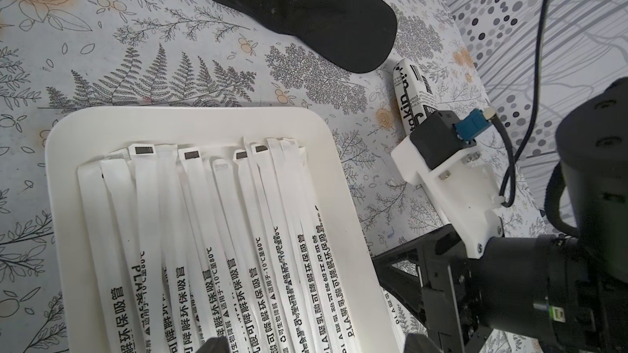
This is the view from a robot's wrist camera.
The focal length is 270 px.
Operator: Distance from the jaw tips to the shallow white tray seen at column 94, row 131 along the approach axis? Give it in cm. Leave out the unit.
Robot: 9.8
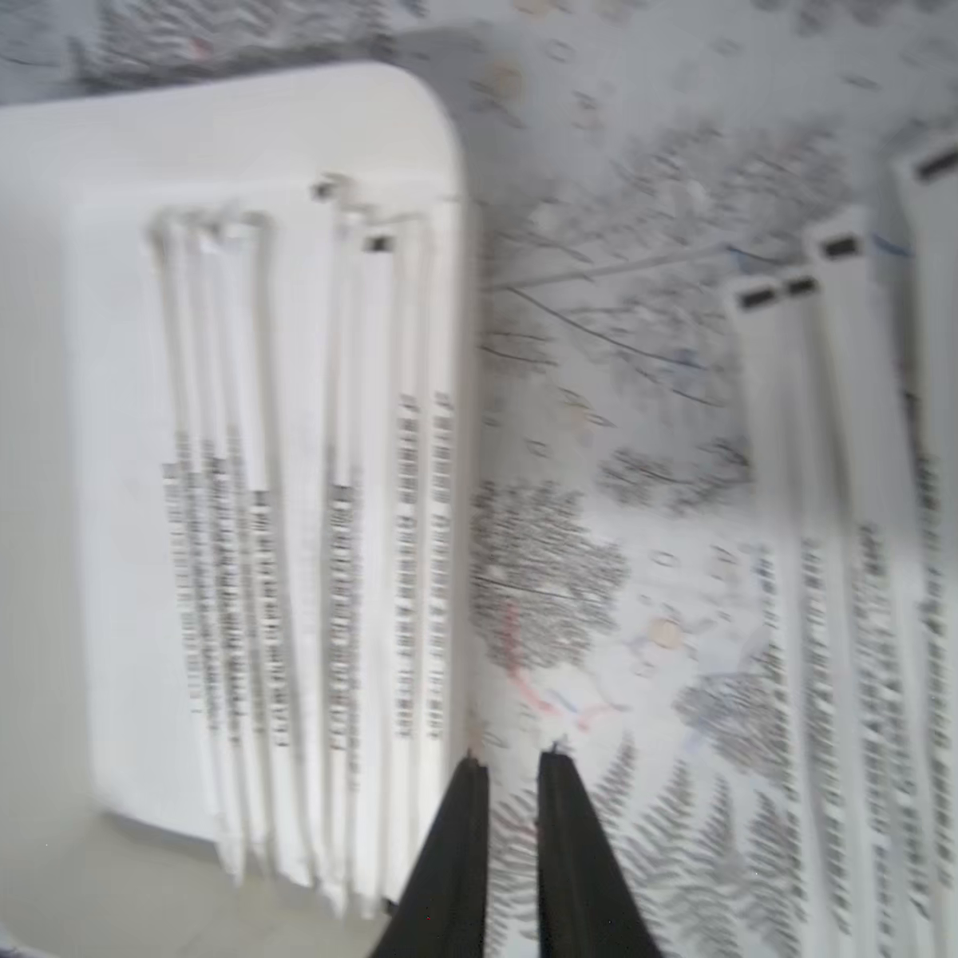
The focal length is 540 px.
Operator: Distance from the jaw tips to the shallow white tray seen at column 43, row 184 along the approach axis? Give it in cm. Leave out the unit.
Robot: 14.0
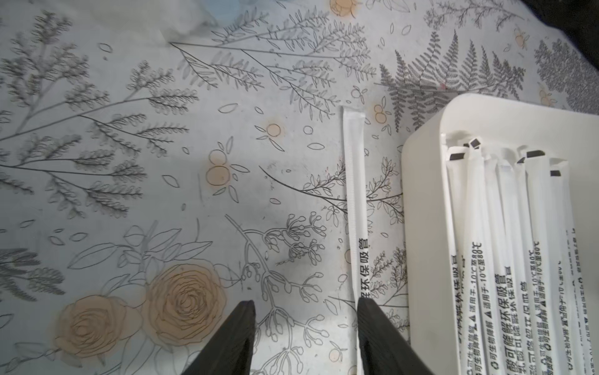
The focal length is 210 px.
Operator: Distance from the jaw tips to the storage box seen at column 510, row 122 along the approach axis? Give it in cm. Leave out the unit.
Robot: 8.7
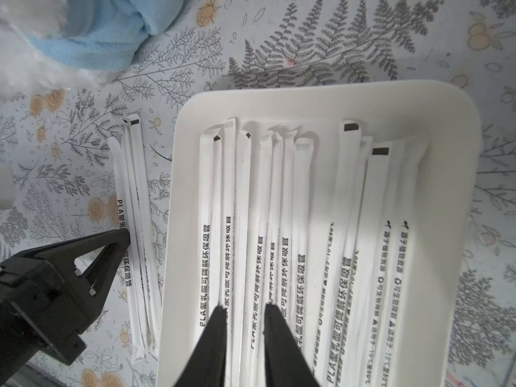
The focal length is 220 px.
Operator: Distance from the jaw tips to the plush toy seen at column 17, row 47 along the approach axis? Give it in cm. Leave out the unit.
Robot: 14.3
